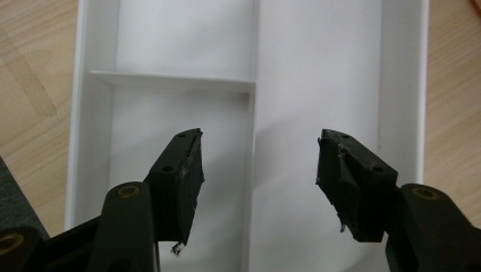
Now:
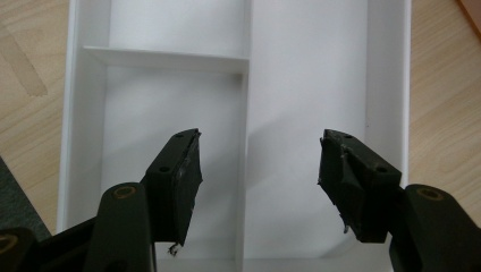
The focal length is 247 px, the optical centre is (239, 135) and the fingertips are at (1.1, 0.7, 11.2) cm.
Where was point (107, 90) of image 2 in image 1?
[114, 108]
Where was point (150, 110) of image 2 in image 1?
[156, 127]
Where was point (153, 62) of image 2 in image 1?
[159, 83]
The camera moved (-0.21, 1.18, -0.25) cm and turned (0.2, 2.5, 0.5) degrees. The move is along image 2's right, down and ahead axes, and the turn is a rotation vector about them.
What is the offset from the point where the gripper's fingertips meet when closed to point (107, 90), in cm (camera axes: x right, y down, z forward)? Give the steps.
Same point in image 1: (114, 108)
Lens distortion: small, but there's too little parallax to triangulate reliably
Depth ≈ 13.1 cm
Right of the camera = (x − centre x) × depth / focal length = (107 − 239) × 13.1 / 247 = -7.0 cm
Down from the camera = (y − centre y) × depth / focal length = (90 − 135) × 13.1 / 247 = -2.4 cm
From the fingertips = (right, down, depth) − fingertips = (-7.0, -2.4, 13.1) − (1.1, 0.7, 11.2) = (-8.1, -3.1, 1.9) cm
Would the fingertips close on that exact spot? no
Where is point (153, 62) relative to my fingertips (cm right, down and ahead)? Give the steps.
Same point in image 1: (159, 83)
Lens distortion: small
Without the rotation = (159, 83) rotated by (-0.2, -2.5, -0.5) degrees = (147, 84)
Parallax in y = 84 − 62 = 22 px
Pixels from centre = 84 − 135 = -51 px
Depth = (focal length × move down − pixels from centre × move ahead) / parallax = (247 × 1.18 − (-51) × (-0.25)) / 22 = (291.46 − 12.75) / 22 = 278.71 / 22 = 12.7 cm
Right of the camera = (x − centre x) × depth / focal length = (153 − 239) × 12.7 / 247 = -4.4 cm
Down from the camera = (y − centre y) × depth / focal length = (62 − 135) × 12.7 / 247 = -3.8 cm
From the fingertips = (right, down, depth) − fingertips = (-4.4, -3.8, 12.7) − (1.1, 0.7, 11.2) = (-5.5, -4.5, 1.5) cm
Would the fingertips close on that exact spot? no
